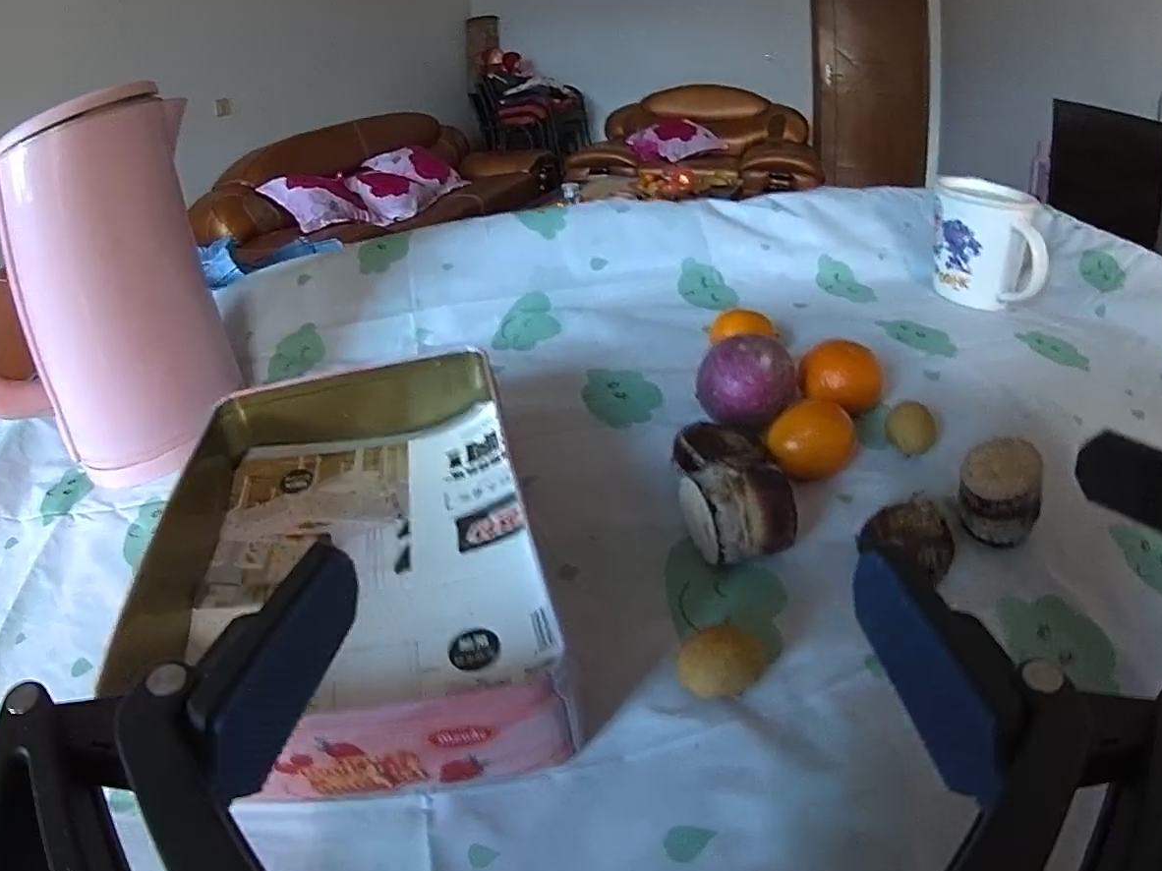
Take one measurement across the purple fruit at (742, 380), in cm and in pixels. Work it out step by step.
True size ≈ 4.9 cm
Edges: (697, 376), (796, 386)
Size in pixels = √((796 − 697)² + (386 − 376)²) = 100 px
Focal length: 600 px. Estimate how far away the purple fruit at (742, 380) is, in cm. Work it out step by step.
Distance = focal length × true size / size in pixels = 600 × 4.9 / 100 = 29.4 cm
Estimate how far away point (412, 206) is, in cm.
259.3
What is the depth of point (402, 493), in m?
0.270
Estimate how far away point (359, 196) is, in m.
2.443
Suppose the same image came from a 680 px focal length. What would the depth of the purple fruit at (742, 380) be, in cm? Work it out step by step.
Distance = focal length × true size / size in pixels = 680 × 4.9 / 100 = 33.3 cm
